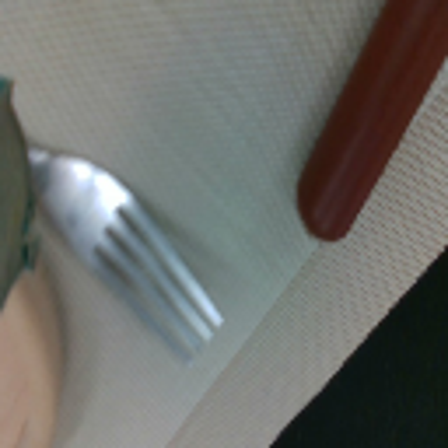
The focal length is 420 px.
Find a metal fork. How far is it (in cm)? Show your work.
Position in the image: (106, 225)
Endpoints: (92, 266), (152, 218)
Size in pixels = sqrt((152 - 92)^2 + (266 - 218)^2) = 77 px
True size: about 2.5 cm
Depth = focal length * true size / size in pixels = 420 * 2.5 / 77 = 13.6 cm
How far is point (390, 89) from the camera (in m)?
0.110
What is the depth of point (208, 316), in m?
0.150
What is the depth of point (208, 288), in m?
0.145
